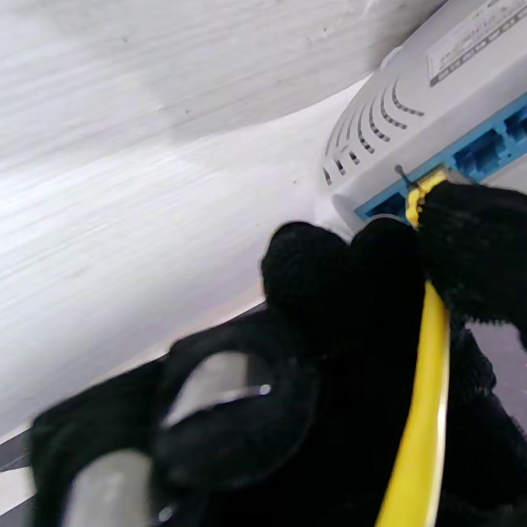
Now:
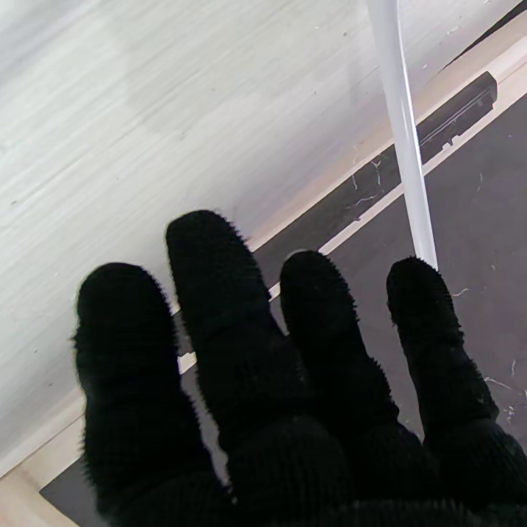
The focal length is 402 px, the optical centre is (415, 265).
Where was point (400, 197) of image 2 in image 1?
hidden
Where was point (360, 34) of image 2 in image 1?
[313, 181]
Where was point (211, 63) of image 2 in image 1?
[121, 216]
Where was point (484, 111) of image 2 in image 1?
hidden
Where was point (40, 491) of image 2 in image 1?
out of view
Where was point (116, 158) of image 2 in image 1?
out of view
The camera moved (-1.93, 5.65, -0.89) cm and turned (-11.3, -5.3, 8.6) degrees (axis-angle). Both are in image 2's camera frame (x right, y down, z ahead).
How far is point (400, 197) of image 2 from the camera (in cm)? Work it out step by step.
Same point in image 1: hidden, so can't triangulate
Depth ≈ 54.7 cm
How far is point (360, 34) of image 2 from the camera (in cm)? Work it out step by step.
Same point in image 1: (313, 181)
Lens distortion: small
With the camera's turn undone = (313, 181) rotated by (11.3, 5.3, -8.6) degrees = (329, 111)
Shift in y = 111 − 34 = 77 px
Pixels from centre = 111 − 265 = -154 px
Depth = (focal length × move down − pixels from centre × move ahead) ÷ shift = (402 × 5.65 − (-154) × (-0.89)) ÷ 77 = (2271.3 − 137.06) ÷ 77 = 2134.24 ÷ 77 = 27.7 cm
